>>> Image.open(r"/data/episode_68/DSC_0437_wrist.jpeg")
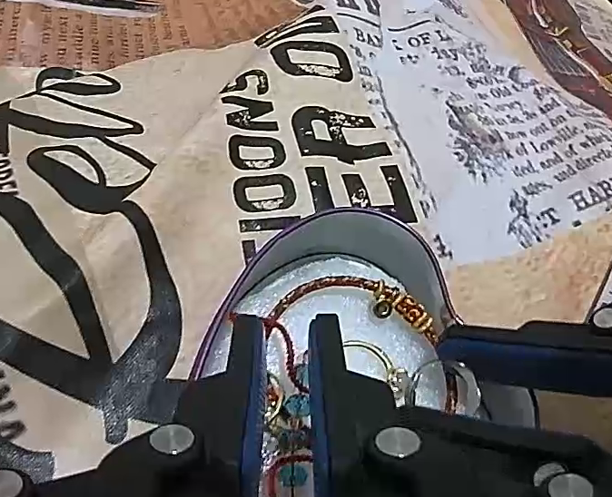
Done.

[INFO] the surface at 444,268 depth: 21.2 centimetres
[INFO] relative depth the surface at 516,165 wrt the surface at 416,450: 16.6 centimetres
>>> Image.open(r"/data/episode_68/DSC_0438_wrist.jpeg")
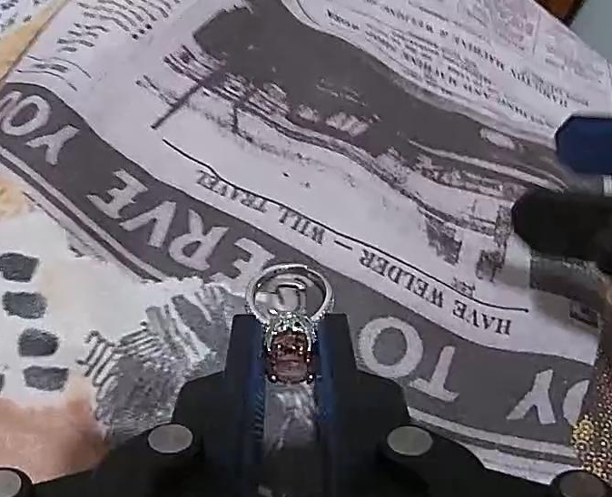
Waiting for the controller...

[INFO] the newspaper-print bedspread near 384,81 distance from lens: 21.3 centimetres
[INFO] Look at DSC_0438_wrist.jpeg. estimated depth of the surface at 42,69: 16.4 centimetres
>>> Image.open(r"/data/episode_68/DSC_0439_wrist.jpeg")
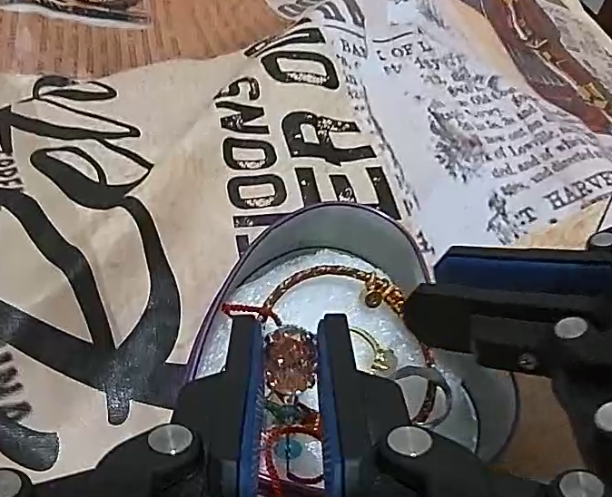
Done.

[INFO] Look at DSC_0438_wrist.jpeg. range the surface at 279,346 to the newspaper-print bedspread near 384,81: 13.1 centimetres
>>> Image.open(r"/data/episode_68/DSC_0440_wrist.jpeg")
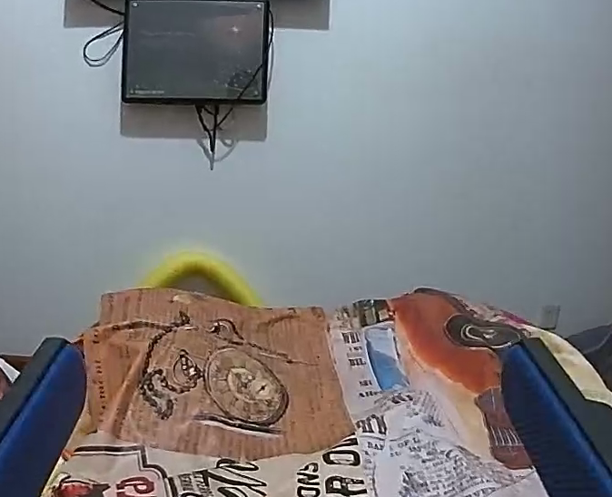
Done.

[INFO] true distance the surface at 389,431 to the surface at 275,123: 110.7 centimetres
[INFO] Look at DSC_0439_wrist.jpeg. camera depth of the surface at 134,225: 18.6 centimetres
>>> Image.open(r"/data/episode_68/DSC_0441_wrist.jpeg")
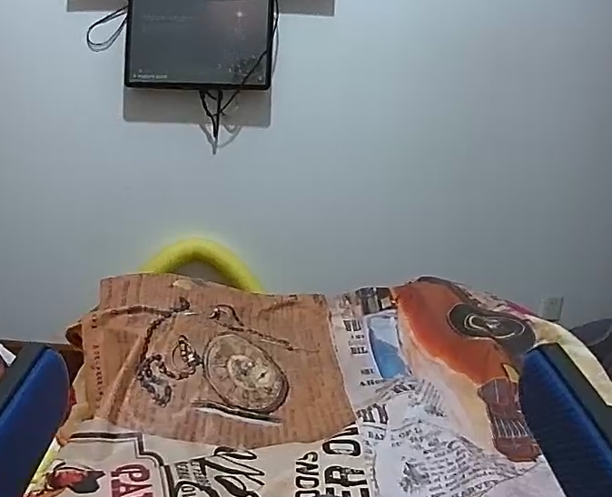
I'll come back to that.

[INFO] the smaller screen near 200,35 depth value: 138.3 centimetres
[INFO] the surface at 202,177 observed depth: 156.6 centimetres
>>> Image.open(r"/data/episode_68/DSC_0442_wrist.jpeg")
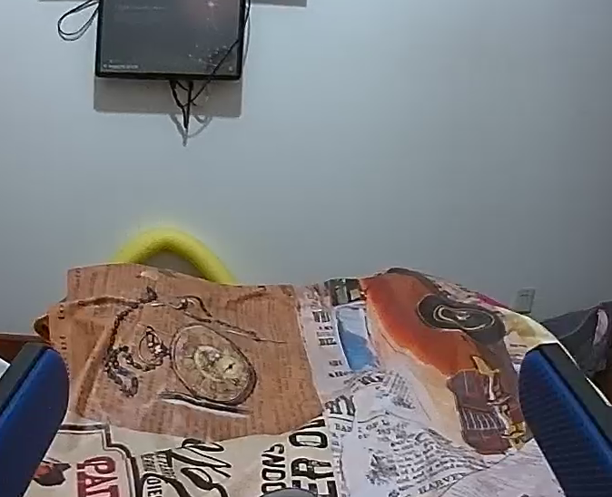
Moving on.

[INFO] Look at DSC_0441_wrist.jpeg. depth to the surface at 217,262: 160.7 centimetres
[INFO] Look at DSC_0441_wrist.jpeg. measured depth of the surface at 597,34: 162.9 centimetres
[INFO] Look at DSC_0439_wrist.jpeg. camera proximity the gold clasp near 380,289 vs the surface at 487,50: The gold clasp near 380,289
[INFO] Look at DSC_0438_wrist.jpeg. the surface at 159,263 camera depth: 14.1 centimetres
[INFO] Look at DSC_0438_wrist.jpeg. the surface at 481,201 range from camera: 17.3 centimetres
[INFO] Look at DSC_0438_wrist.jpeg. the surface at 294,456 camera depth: 11.7 centimetres
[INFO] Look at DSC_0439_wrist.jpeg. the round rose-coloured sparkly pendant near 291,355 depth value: 13.3 centimetres
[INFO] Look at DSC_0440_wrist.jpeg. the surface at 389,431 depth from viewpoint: 63.9 centimetres
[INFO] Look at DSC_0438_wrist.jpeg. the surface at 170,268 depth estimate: 14.1 centimetres
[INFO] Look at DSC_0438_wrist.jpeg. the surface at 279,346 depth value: 12.4 centimetres
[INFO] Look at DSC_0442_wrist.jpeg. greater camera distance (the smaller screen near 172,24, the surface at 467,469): The smaller screen near 172,24
